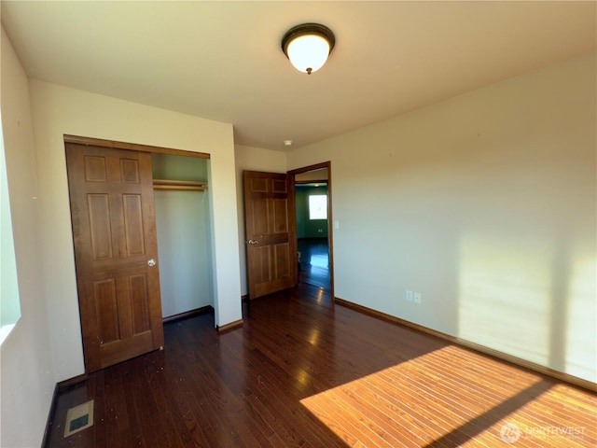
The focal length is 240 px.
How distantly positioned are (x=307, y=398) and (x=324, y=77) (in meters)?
2.60

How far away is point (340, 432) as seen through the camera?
1533 millimetres

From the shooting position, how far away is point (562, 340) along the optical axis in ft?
6.41

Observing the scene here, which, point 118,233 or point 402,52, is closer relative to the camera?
point 402,52

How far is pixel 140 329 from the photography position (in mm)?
2453

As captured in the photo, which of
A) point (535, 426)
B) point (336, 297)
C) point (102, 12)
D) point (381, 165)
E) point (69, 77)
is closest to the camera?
point (102, 12)

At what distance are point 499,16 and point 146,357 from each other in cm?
394

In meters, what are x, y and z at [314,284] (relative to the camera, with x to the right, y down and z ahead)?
(0.32, 1.18, 4.64)

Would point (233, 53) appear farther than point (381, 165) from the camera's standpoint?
No

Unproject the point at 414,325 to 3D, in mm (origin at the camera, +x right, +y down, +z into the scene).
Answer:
(1401, 1221, 2855)

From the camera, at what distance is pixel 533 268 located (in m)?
2.07

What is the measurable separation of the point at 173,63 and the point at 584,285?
3585 mm

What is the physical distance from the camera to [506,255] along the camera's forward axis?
7.24 feet

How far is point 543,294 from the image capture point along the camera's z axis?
203cm

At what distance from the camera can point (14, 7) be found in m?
1.26

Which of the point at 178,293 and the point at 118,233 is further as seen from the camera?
the point at 178,293

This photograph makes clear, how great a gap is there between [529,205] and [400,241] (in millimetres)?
1219

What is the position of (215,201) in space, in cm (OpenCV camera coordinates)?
(-102, -28, 288)

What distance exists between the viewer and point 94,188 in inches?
86.2

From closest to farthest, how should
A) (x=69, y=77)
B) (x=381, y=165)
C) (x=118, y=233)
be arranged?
(x=69, y=77), (x=118, y=233), (x=381, y=165)

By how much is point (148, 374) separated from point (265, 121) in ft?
9.62

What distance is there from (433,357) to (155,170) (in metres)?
3.79

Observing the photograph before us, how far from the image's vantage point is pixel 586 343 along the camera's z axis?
73.2 inches
